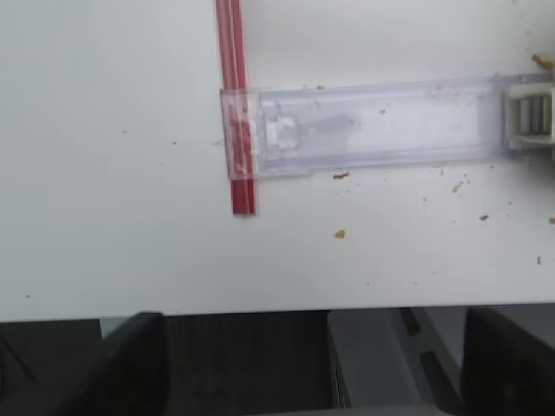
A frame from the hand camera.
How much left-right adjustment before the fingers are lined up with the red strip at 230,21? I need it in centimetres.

Left 3.4 cm.

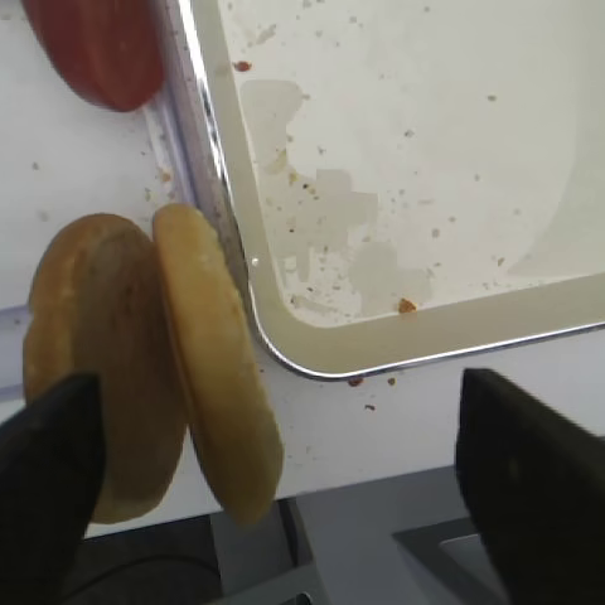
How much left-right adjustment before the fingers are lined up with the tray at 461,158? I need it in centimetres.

Right 6.6 cm.

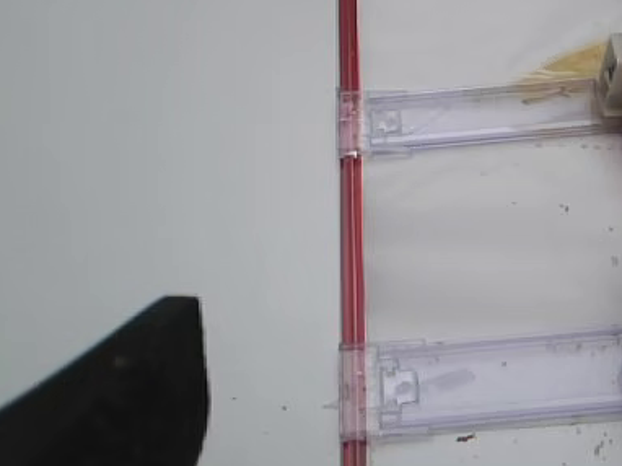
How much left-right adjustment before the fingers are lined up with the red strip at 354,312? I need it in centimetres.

Left 3.3 cm.

